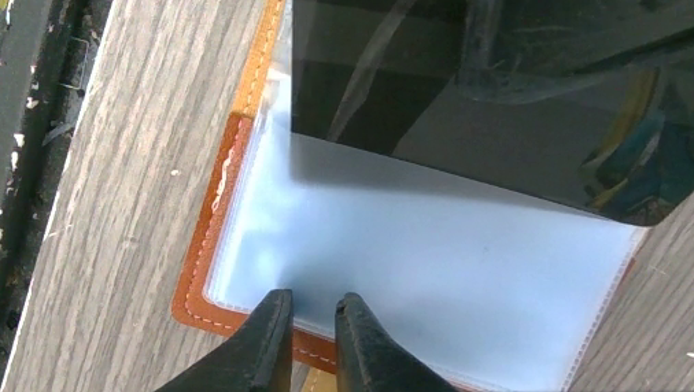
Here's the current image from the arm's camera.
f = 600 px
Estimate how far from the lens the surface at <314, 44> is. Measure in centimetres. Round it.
11 cm.
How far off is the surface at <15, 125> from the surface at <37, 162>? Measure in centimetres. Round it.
Around 1 cm.
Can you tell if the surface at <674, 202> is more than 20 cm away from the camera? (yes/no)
no
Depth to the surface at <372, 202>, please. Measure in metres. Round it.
0.14 m, roughly.
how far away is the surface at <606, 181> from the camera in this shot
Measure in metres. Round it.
The depth is 0.13 m.
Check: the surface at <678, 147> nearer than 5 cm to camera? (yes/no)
no
